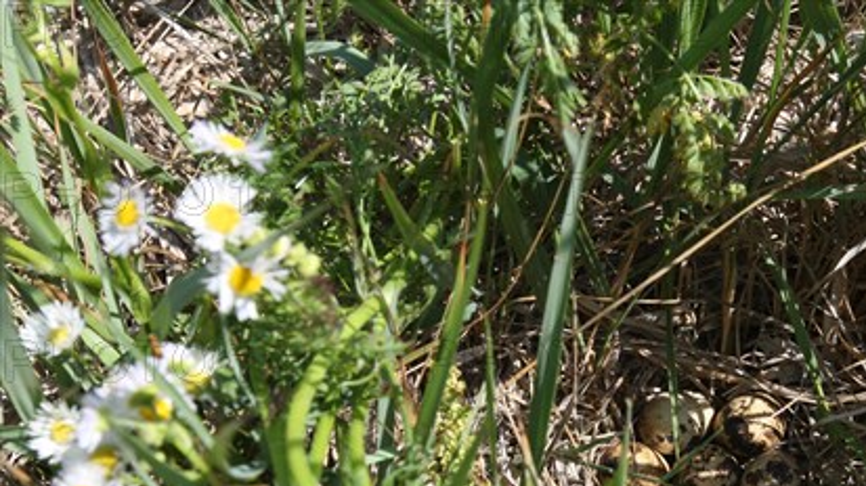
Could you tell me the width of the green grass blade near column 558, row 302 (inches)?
0.3 inches
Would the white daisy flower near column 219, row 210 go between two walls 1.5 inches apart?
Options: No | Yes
Yes
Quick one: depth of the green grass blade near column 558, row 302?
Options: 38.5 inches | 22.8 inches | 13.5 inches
22.8 inches
